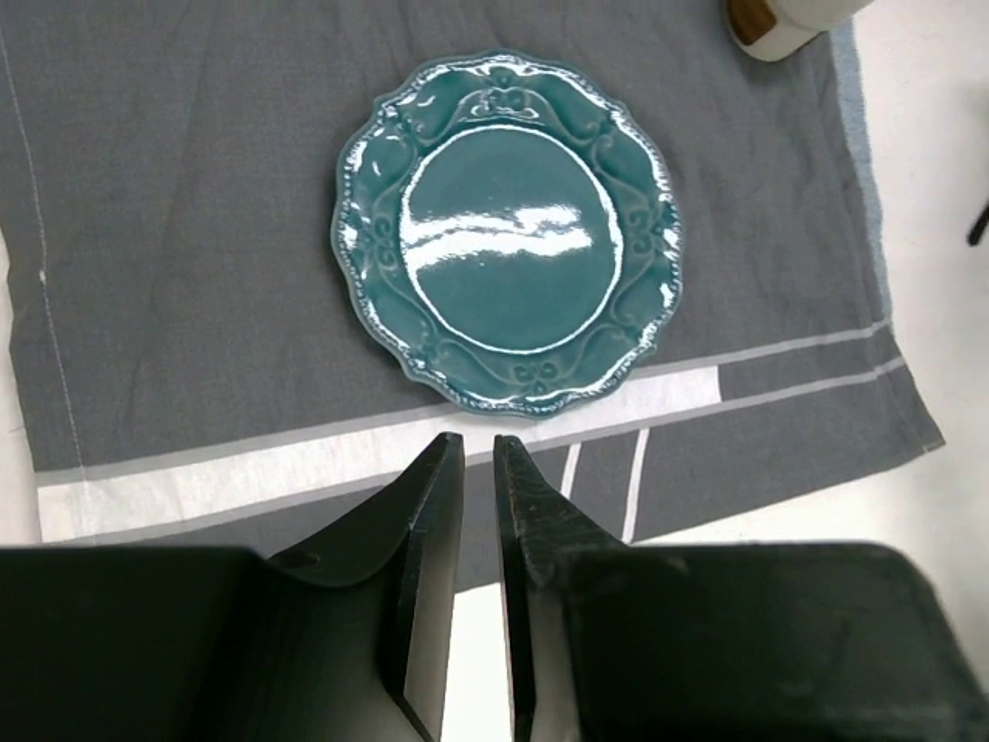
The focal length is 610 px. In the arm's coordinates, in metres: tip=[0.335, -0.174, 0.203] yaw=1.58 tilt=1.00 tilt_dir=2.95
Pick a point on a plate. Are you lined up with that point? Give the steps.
Plate: at (506, 240)
Going straight down, the gripper lands at: (386, 437)
Offset right in the image: about 0.067 m
Offset up in the image: about 0.111 m
Image right, in the arm's axes = (cos(yaw), sin(yaw)) = (cos(1.58), sin(1.58)) = (-0.009, 1.000)
Image up, in the arm's axes = (-sin(yaw), cos(yaw)) = (-1.000, -0.009)
Move = offset right * image right + offset up * image up = 0.067 * (-0.009, 1.000) + 0.111 * (-1.000, -0.009) = (-0.112, 0.066) m
New position = tip + move = (0.335, -0.174) + (-0.112, 0.066) = (0.223, -0.108) m
Distance to move = sqrt((-0.112)^2 + 0.066^2) = 0.130 m
Lined up (within 0.02 m)? 0.130 >= 0.02, so no
